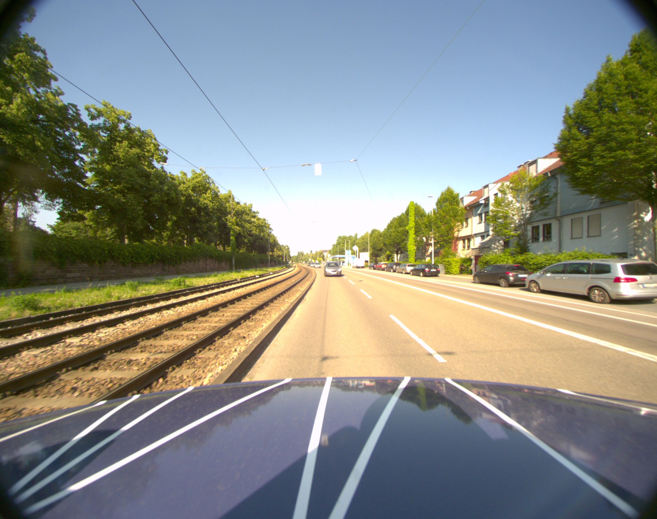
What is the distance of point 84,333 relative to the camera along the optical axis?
198 inches

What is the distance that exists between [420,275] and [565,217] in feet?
41.1

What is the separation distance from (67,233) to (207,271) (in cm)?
3685

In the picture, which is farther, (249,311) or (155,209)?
(155,209)

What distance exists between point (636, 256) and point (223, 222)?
4925 centimetres

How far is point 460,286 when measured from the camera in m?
16.9

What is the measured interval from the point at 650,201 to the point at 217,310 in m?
19.9

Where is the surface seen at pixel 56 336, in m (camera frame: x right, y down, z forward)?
(-6.47, 1.77, 5.46)

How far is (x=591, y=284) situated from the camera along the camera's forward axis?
9.34m

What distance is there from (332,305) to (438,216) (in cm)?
2597

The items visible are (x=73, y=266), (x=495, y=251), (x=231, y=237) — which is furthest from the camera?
(x=231, y=237)

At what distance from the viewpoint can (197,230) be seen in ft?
111

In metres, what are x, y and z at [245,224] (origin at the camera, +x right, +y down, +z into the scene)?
(-20.34, -9.22, 56.05)

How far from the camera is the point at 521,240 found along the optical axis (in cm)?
1876

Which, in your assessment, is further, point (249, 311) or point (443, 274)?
point (443, 274)

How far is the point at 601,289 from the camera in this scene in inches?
353

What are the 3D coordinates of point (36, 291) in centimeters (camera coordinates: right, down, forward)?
(-1446, 144, 1138)

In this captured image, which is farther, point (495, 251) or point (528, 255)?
point (495, 251)

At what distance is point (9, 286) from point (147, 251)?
858 cm

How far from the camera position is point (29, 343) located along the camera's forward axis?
16.3ft

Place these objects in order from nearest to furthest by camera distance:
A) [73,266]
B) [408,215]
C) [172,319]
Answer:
[172,319] < [73,266] < [408,215]

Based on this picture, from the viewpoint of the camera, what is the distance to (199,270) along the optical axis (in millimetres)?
28249

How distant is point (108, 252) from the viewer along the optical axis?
52.6ft
